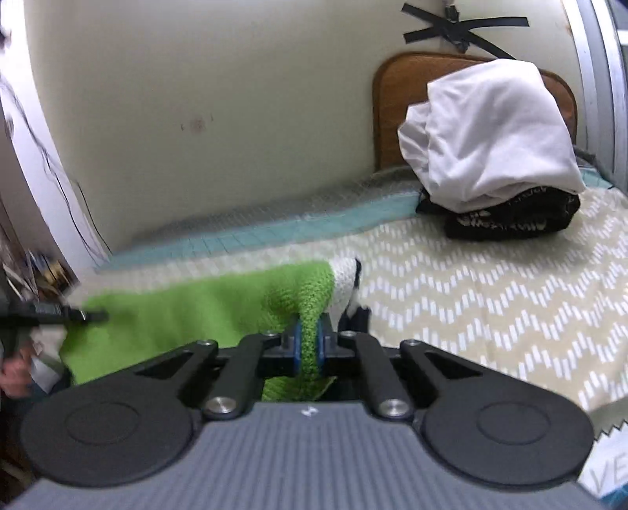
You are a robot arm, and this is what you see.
Prompt: how far away is the brown headboard at 397,98 from the camera in this shot
In inches, please. Roughly is fine. Leave out the unit.
Response: 15

Prompt: Is the distance from the camera to the spot at pixel 527,263 greater than the distance to the spot at pixel 331,130? True or false?
Response: false

Prompt: Judging from the image, how far is the brown headboard at 397,98 from the spot at pixel 527,263, in inches? Roughly is fine. Leave out the unit.
Response: 12

Prompt: From where this photo was taken, how far away is the spot at pixel 386,14, in inches? Roughly is fine. Leave out the unit.
Response: 12

Prompt: Camera distance of the spot at pixel 294,79, in inches? Roughly is fine. Leave out the unit.
Response: 15

Prompt: Camera-to-spot at pixel 528,147 range, in inches? Roughly is fine. Leave out the unit.
Response: 8

Prompt: quick q: the spot at pixel 421,160 under 8 in from the cam? True or false?
Response: false

